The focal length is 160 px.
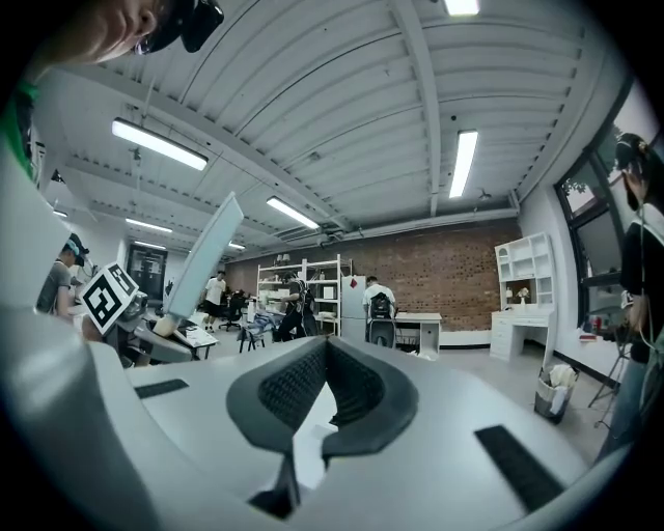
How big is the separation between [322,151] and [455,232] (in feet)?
10.171

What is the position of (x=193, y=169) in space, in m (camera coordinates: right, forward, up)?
(-2.114, 1.789, 1.447)

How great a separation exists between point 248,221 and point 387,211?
11.096 feet

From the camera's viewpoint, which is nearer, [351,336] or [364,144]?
[364,144]

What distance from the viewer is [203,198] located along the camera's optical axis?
2.589 metres

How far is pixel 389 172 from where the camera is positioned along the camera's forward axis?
210.8cm

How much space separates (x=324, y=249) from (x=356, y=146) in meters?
3.076

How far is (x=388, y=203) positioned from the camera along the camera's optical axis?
9.727ft

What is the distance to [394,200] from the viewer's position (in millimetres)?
2841

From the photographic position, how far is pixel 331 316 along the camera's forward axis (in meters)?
3.333

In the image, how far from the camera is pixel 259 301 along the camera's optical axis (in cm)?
461.5

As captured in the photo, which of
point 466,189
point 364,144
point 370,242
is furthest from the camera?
point 370,242

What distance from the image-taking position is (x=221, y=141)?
128.0cm

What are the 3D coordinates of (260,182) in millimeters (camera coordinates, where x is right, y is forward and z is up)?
(-1121, 2331, 1327)

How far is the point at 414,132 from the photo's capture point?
4.489 feet

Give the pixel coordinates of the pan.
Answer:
[202, 254]

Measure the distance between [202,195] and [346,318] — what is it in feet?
12.659

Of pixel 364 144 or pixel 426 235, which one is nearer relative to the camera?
pixel 364 144
